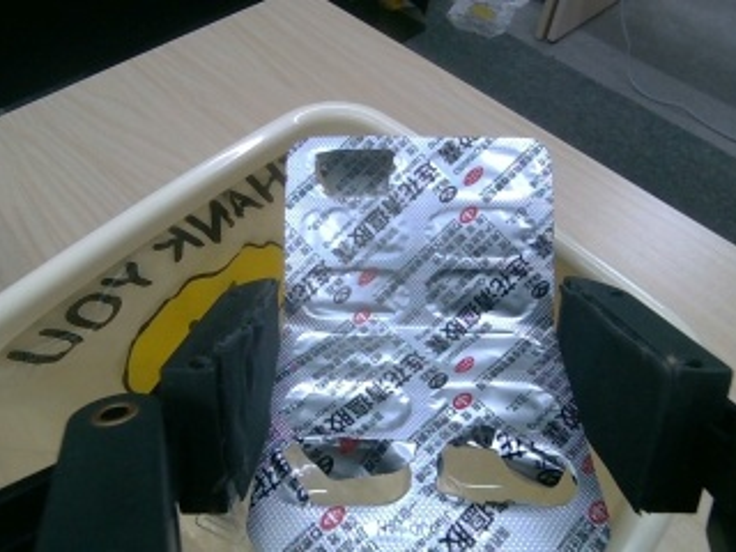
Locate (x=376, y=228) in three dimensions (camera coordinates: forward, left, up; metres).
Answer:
(0.094, -0.002, 0.009)

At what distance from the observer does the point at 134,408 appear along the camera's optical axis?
0.064 m

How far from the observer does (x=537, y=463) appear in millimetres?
81

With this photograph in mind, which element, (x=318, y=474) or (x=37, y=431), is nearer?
(x=318, y=474)

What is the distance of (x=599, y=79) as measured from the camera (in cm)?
141.0

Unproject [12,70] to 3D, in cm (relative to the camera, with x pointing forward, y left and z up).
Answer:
(97.9, 69.7, 40.5)

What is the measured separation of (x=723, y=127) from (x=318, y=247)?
62.75 inches

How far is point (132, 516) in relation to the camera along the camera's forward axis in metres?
0.048

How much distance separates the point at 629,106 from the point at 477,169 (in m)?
1.498

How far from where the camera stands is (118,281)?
15.8cm

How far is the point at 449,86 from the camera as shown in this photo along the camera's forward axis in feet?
1.368

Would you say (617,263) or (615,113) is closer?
(617,263)

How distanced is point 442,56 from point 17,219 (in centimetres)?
133.9

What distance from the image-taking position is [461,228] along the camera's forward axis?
0.093m

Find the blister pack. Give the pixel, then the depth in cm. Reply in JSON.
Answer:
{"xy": [419, 277], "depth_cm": 9.3}

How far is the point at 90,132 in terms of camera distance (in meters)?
0.380

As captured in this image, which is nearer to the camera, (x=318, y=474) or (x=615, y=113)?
(x=318, y=474)

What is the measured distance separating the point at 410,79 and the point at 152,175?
0.221m
